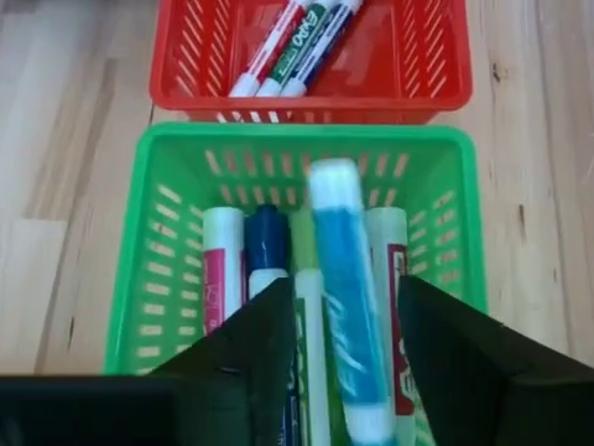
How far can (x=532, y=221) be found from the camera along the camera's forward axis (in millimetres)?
180

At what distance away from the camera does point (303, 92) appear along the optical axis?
7.70 inches

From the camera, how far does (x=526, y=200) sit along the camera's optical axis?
183 mm

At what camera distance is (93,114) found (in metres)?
0.210

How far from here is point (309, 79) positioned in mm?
196

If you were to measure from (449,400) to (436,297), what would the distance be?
2.2cm

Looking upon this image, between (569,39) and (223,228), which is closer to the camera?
(223,228)

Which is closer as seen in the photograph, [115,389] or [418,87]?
[115,389]

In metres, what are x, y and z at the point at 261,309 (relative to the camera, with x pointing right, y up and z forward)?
(-0.007, -0.018, 0.083)

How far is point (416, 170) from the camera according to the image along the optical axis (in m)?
0.147

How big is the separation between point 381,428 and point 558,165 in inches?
5.80

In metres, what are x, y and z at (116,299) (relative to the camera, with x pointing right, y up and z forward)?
(-0.056, -0.024, 0.126)

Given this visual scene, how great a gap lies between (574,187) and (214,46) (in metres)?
0.185

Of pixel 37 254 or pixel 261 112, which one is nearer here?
pixel 261 112

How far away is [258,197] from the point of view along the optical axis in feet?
0.572

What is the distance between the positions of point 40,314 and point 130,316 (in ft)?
0.281

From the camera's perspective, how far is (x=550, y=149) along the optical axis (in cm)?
18.8

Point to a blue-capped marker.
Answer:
(343, 299)
